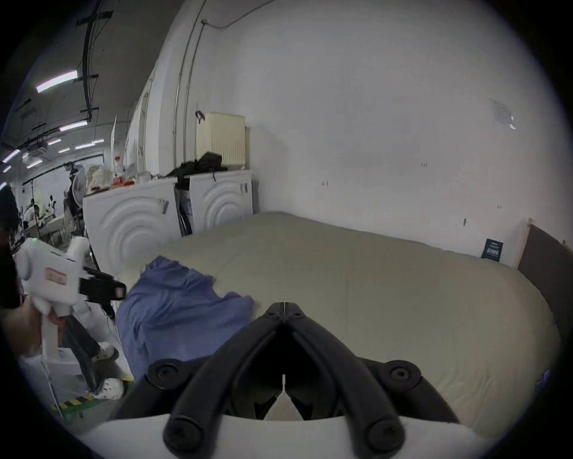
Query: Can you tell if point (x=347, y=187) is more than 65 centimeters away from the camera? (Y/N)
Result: Y.
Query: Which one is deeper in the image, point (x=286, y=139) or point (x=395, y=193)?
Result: point (x=286, y=139)
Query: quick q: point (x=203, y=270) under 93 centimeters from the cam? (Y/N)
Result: Y.
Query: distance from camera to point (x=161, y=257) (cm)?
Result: 57.6
